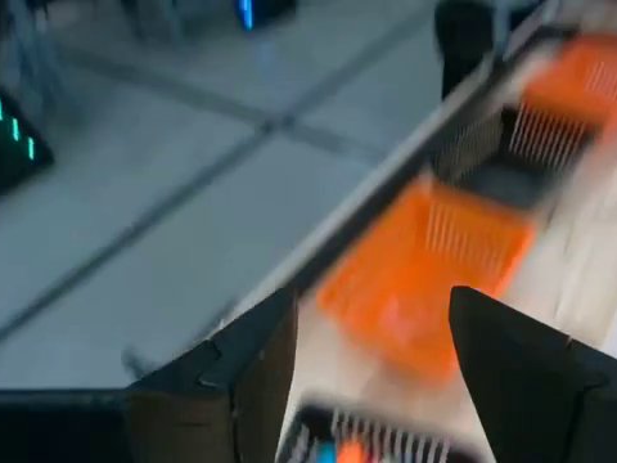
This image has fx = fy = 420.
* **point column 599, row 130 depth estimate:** 390mm
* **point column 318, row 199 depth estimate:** 1776mm
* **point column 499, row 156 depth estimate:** 465mm
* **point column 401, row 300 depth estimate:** 357mm
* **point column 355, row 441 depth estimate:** 249mm
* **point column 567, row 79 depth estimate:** 514mm
